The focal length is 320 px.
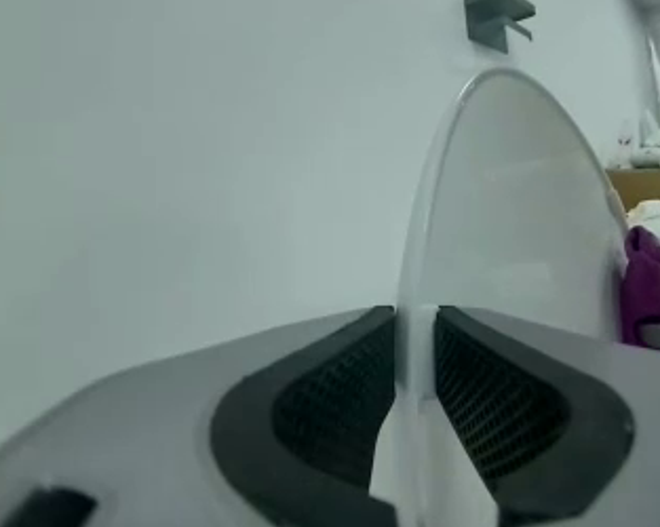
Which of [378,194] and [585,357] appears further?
[378,194]

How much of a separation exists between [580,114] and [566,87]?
0.517ft

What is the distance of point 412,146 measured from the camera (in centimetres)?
46.1

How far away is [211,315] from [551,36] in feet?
3.76

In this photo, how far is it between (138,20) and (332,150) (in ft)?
0.89

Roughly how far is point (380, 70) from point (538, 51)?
63.5 cm

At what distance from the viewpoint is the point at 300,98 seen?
0.36 m

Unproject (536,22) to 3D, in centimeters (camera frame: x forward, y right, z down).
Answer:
(61.1, 58.9, -68.1)

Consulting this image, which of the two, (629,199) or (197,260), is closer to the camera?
(197,260)

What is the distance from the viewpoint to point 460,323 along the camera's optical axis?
0.325 feet

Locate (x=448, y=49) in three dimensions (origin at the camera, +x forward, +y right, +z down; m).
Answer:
(0.465, 0.207, -0.388)

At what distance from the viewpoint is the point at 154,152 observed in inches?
12.05

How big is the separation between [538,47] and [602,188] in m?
0.75

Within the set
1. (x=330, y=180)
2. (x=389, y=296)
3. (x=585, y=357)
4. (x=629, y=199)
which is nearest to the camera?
(x=585, y=357)

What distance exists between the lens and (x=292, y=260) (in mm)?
401

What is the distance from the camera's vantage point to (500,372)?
0.08 metres

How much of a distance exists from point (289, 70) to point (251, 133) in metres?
0.10

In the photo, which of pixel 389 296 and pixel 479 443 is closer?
pixel 479 443

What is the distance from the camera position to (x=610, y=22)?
1.05m

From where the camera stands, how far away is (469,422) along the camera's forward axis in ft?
0.32

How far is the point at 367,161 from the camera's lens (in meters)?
0.43

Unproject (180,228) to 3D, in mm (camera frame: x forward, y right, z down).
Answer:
(335, -156, -30)

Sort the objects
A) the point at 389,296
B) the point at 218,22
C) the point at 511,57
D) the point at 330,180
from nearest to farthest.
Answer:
the point at 218,22 < the point at 330,180 < the point at 389,296 < the point at 511,57
